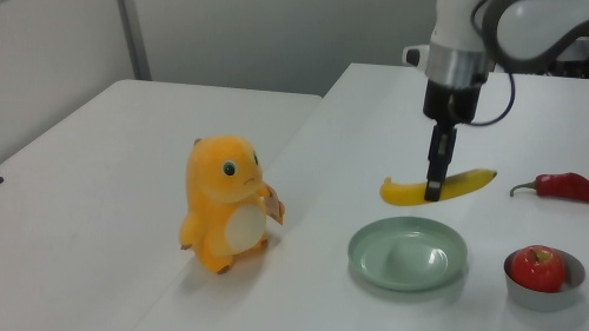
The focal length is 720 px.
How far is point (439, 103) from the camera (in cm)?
100.0
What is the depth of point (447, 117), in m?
1.004
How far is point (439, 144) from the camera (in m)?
1.011
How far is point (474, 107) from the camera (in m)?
1.009
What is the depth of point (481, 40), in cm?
94.8
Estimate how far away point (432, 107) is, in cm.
101.1
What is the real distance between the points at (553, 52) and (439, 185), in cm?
28.4
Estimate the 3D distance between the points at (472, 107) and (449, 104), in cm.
3.7
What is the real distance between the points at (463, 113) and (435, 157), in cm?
7.1
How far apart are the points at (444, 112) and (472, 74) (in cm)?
6.4
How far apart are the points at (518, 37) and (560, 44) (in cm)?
4.9
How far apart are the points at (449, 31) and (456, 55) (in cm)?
3.3
